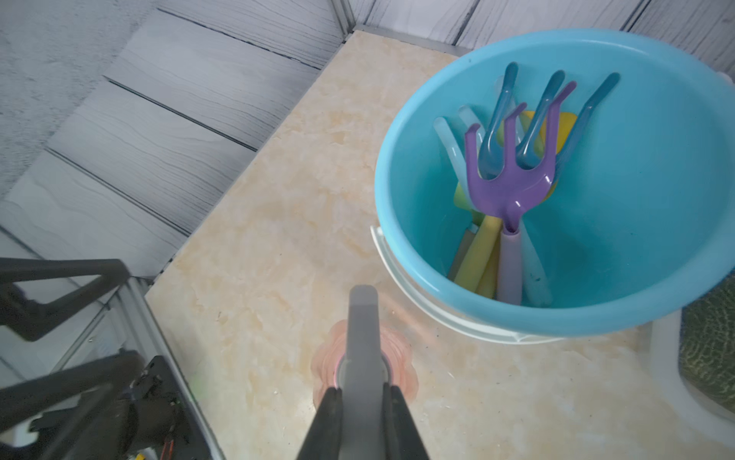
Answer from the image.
(1) What's the distance from my viewpoint to pixel <505, 265> (mm)? Just the number.
Solution: 260
(2) So how far away from us is pixel <257, 20> in this picture (mm)? Just the number.
Solution: 481
(3) If you stretched a string from pixel <616, 263> straight to pixel <505, 265>, how long would it be (mm)? Just the number.
Solution: 80
